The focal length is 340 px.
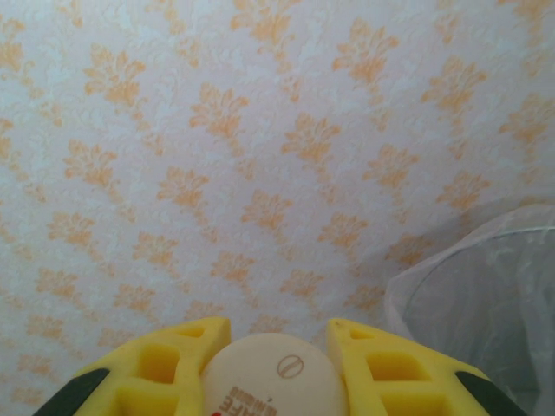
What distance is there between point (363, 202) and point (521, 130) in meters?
0.17

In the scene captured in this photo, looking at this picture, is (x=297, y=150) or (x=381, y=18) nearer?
(x=381, y=18)

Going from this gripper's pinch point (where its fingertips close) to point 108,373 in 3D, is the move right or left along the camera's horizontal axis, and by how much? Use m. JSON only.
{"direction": "left", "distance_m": 0.032}

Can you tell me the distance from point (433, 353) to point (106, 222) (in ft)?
1.26

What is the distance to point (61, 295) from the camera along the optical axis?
43.5 centimetres

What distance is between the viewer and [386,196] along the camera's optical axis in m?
0.38

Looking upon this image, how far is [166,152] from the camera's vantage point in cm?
33.7

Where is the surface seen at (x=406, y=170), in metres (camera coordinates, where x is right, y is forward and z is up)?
(0.134, 0.361, 0.037)

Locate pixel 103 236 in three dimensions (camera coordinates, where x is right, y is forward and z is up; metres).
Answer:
(-0.205, 0.389, -0.036)

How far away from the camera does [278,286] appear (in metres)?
0.44

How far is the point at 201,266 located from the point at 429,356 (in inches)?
14.83

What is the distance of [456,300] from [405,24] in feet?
0.86

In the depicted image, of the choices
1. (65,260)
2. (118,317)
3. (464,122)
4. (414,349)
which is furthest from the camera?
(118,317)

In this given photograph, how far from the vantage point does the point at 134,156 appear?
33.7cm

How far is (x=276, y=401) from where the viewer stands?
0.208 feet

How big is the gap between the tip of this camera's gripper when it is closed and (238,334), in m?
0.43

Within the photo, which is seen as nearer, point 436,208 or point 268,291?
point 436,208

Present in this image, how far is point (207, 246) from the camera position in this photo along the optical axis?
40.3cm

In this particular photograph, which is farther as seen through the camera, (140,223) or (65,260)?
(65,260)

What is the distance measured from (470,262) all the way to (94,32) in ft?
1.29

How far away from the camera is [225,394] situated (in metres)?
0.06

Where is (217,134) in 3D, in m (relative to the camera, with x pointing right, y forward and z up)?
(-0.062, 0.330, 0.069)

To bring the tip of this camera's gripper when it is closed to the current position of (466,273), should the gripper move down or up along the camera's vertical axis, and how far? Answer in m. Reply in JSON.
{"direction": "down", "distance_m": 0.031}

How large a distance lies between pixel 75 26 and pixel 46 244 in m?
0.25

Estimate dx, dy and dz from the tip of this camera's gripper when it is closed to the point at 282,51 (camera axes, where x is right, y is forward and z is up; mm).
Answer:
(1, 198, 168)

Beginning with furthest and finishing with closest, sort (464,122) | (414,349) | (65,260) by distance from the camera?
(65,260) → (464,122) → (414,349)

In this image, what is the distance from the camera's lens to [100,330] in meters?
0.47
